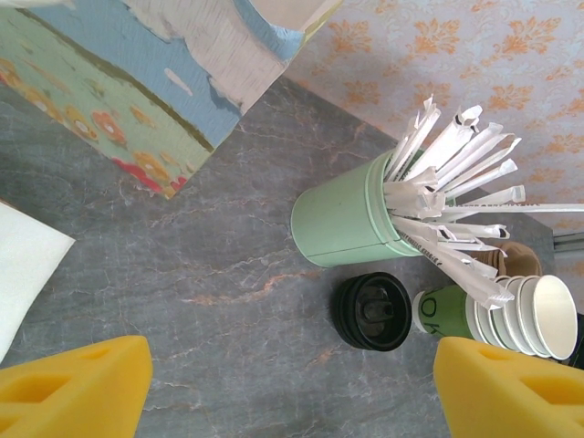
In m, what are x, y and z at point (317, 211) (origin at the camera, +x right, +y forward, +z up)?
(0.033, 0.402, 0.010)

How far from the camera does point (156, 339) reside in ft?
1.130

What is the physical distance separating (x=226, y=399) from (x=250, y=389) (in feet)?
0.089

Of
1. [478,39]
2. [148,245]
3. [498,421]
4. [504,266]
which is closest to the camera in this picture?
[498,421]

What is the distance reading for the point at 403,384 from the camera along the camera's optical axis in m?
0.485

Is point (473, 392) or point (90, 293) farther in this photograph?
point (90, 293)

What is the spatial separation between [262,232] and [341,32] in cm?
25.2

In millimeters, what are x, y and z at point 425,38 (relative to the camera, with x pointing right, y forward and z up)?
(157, 404, 206)

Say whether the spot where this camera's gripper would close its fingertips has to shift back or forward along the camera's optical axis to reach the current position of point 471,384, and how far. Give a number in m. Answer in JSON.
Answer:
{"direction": "back", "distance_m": 0.017}

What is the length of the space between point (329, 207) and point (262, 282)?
116mm

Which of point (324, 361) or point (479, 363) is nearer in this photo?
point (479, 363)

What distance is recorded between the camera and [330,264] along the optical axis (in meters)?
0.438

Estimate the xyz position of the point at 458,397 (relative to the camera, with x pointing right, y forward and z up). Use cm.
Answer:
(4.0, 8.2, -4.1)

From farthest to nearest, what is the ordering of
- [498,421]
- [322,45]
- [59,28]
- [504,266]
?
[504,266], [322,45], [59,28], [498,421]

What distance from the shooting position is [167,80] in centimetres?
22.0

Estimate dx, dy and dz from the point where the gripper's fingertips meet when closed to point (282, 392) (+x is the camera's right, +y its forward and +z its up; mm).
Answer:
(-7, 304, -158)

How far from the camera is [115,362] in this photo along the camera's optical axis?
0.077 m

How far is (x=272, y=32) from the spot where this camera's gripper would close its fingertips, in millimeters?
126

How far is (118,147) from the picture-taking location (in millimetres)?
326

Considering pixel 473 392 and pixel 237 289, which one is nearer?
pixel 473 392

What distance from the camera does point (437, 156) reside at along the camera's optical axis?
0.316m

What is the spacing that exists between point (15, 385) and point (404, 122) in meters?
0.558

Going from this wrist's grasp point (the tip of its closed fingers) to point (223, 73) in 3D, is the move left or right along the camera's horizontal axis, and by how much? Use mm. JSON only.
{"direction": "left", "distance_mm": 36}

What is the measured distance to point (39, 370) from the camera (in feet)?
0.234

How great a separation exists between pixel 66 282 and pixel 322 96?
0.397m

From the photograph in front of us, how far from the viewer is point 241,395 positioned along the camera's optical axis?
0.374m

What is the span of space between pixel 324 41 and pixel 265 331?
1.151 feet
